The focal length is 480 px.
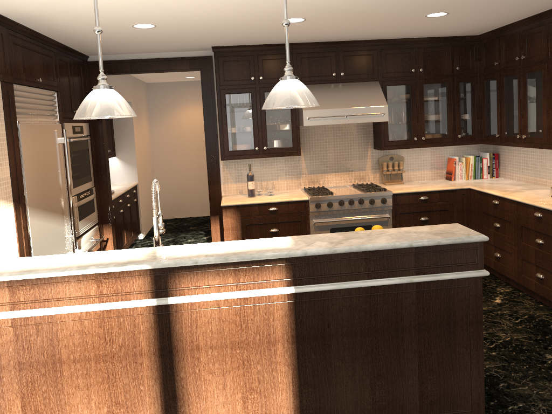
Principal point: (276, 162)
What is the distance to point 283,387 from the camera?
244cm

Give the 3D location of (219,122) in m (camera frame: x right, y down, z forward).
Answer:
(-0.63, -0.44, 5.28)

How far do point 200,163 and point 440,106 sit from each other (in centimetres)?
496

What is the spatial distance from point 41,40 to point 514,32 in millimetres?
4479

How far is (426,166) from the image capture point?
584cm

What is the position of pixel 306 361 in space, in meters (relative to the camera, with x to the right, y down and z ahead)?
(0.16, 1.02, 2.44)

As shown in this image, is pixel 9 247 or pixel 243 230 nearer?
pixel 9 247

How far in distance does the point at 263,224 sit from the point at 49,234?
6.87 ft

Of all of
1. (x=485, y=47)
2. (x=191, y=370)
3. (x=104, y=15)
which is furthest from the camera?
(x=485, y=47)

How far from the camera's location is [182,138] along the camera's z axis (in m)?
9.03

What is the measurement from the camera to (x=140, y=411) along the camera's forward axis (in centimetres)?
238

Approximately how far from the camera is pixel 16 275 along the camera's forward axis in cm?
225

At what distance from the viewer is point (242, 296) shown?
235 centimetres

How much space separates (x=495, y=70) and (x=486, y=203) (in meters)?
1.46

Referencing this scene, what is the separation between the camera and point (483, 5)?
3920 mm

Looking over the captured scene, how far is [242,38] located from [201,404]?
3.44 m

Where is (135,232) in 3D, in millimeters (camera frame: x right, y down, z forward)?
(-2116, 1060, 7145)

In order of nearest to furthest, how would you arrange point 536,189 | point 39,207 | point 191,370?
point 191,370 → point 39,207 → point 536,189

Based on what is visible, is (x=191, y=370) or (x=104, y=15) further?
(x=104, y=15)

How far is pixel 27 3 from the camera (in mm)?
3085

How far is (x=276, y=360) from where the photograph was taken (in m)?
2.42

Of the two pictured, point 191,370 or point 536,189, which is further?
point 536,189

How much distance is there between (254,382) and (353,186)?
3515 millimetres
